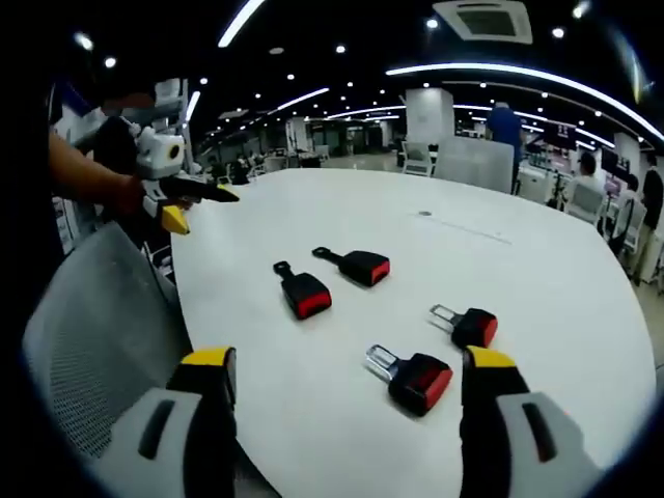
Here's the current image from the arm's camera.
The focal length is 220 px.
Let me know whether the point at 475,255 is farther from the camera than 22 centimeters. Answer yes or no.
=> yes
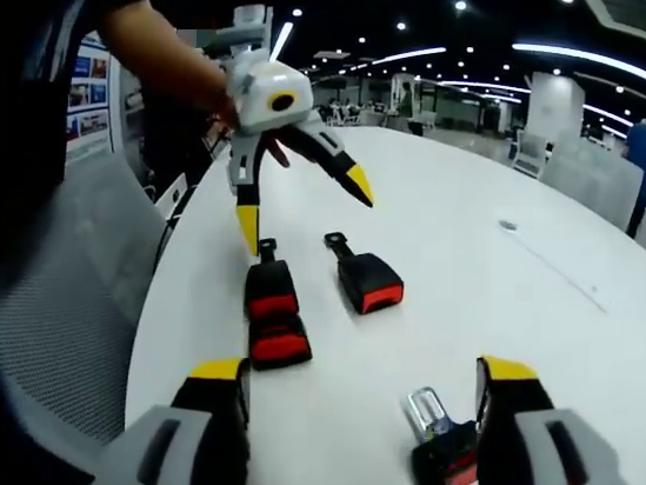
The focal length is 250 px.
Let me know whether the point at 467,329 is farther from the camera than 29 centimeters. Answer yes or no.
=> no
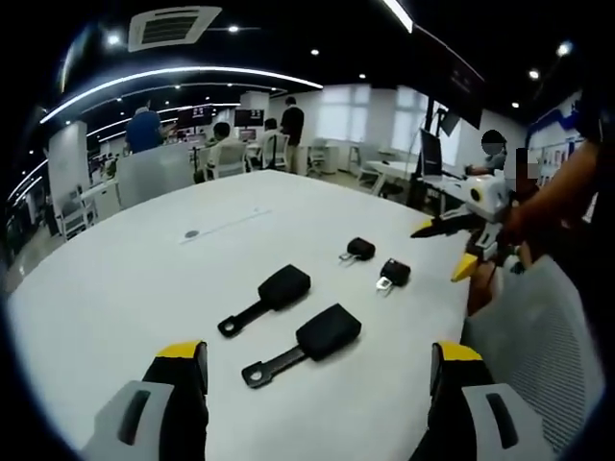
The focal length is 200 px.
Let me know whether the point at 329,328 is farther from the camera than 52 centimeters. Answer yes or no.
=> no
